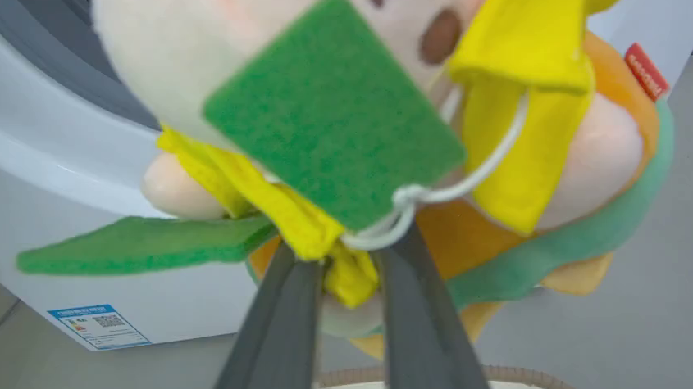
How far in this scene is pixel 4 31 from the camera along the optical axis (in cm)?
23.3

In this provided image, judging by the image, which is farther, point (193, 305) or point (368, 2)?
point (193, 305)

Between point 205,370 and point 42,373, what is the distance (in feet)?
0.73

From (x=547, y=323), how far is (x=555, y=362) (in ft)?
0.16

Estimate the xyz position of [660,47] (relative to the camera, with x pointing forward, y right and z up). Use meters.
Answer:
(0.262, 0.222, 0.103)

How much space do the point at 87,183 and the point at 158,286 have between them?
0.14 metres

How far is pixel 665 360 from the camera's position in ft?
1.58

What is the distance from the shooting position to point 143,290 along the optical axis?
0.42 meters

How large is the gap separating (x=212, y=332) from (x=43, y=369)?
241 millimetres

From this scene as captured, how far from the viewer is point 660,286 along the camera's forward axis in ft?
1.77

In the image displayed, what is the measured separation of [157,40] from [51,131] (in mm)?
302

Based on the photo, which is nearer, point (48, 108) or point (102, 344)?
point (48, 108)

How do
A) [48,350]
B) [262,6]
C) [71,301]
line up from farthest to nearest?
[48,350] > [71,301] > [262,6]

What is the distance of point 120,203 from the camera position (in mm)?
335

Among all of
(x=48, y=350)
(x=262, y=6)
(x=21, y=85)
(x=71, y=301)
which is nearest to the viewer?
(x=262, y=6)

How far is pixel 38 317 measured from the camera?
599mm

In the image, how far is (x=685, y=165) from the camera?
26.13 inches

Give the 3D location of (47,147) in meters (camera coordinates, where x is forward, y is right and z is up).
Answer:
(0.302, -0.225, 0.035)

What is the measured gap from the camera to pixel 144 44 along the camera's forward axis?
58 millimetres

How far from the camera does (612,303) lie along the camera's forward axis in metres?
0.53

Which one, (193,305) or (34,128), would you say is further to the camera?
(193,305)

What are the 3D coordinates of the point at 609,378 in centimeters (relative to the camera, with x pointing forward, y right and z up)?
(47.6, 30.8, -21.6)

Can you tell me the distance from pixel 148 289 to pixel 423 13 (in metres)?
0.44
